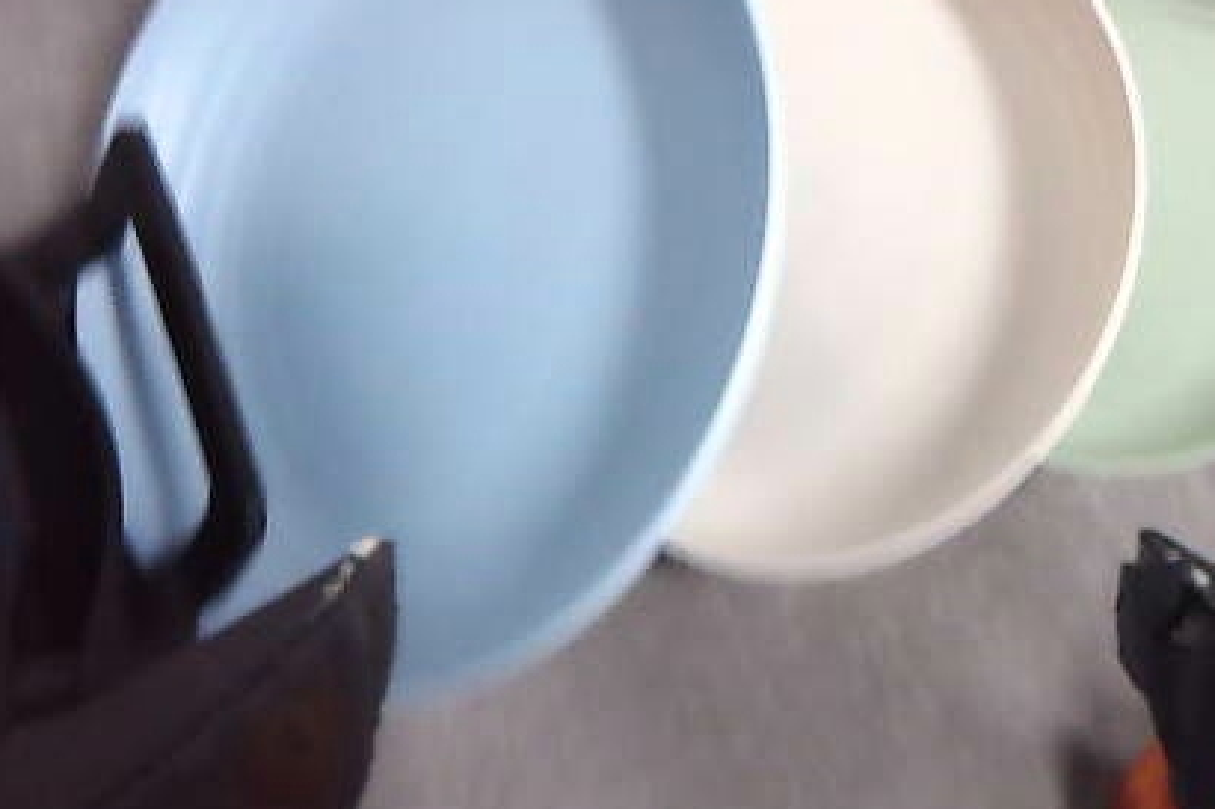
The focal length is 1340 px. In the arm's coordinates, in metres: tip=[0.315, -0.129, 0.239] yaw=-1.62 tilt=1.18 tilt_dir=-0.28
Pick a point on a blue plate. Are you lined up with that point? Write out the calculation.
Blue plate: at (460, 191)
Going straight down, the gripper lands: below the picture
Offset right in the picture ≈ -0.016 m
Offset up in the picture ≈ 0.171 m
Picture right, in the arm's axes = (cos(yaw), sin(yaw)) = (cos(-1.62), sin(-1.62)) = (-0.049, -0.999)
Picture up, in the arm's axes = (-sin(yaw), cos(yaw)) = (0.999, -0.049)
Move = offset right × picture right + offset up × picture up = -0.016 × (-0.049, -0.999) + 0.171 × (0.999, -0.049) = (0.172, 0.008) m
Goal = tip + move = (0.315, -0.129) + (0.172, 0.008) = (0.487, -0.121) m
Distance to move = √(0.172² + 0.008²) = 0.172 m
Lined up (within 0.02 m)? 0.172 ≥ 0.02, so no
